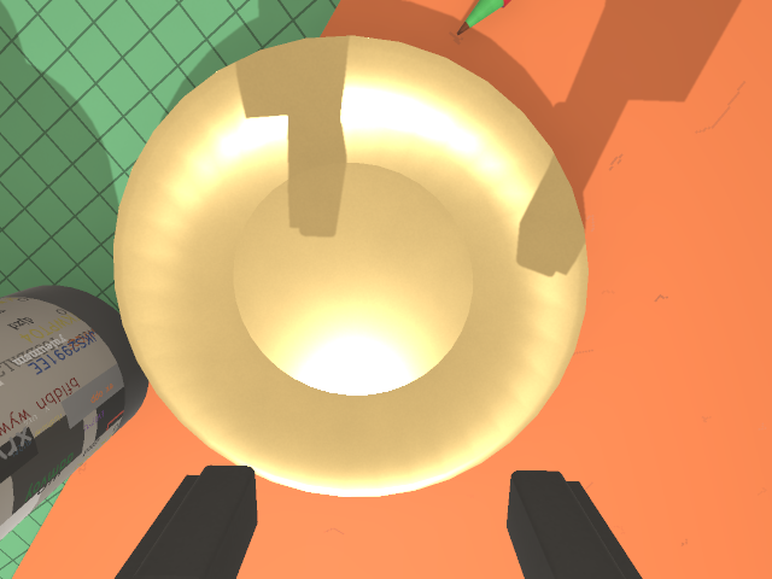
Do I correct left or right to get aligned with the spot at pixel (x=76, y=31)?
Left.
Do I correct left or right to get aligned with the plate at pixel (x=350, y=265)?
Left.
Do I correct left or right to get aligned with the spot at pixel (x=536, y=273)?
Right.
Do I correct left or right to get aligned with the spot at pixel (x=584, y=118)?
Right.
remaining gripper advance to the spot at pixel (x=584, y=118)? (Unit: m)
About 0.066 meters.
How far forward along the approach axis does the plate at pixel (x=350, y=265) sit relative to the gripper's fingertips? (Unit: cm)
About 6.6 centimeters.
